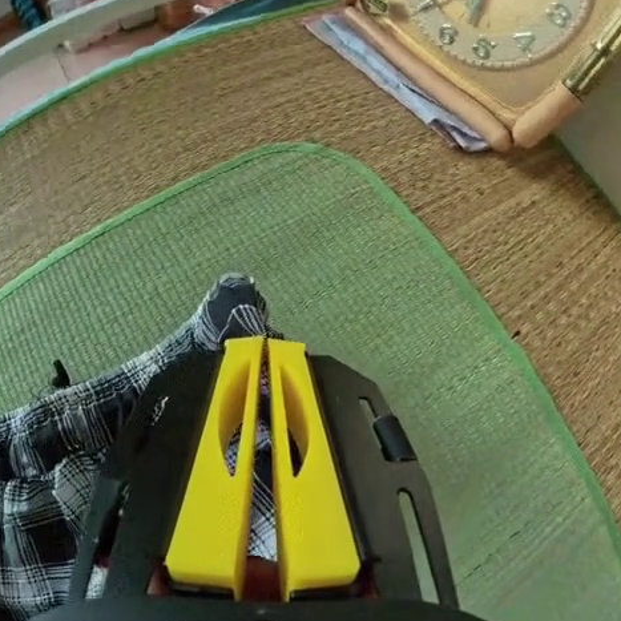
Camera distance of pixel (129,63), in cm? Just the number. 38.3
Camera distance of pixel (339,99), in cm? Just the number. 37.8
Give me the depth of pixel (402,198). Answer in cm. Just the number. 33.2
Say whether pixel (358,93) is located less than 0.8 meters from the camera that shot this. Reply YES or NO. YES.
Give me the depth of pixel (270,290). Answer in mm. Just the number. 285
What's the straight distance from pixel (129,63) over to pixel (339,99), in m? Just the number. 0.267
